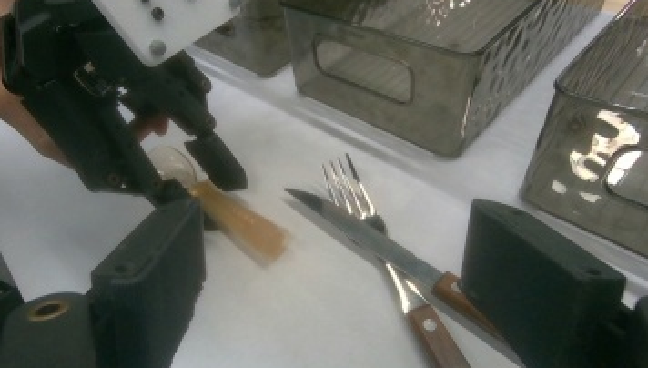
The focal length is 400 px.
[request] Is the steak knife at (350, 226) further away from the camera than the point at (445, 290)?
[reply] Yes
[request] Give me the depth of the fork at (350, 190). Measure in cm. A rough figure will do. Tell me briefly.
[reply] Roughly 26 cm from the viewpoint.
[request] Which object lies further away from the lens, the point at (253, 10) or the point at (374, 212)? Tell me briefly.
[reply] My answer is the point at (253, 10).
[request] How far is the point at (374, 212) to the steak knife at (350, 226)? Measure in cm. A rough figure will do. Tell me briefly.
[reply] 2 cm or so.
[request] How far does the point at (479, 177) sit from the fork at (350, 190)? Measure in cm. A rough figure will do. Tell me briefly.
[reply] The distance is about 8 cm.
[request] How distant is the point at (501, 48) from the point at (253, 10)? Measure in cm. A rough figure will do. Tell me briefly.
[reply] Close to 19 cm.
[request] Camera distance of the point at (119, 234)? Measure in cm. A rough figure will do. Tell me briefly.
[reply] Roughly 25 cm.
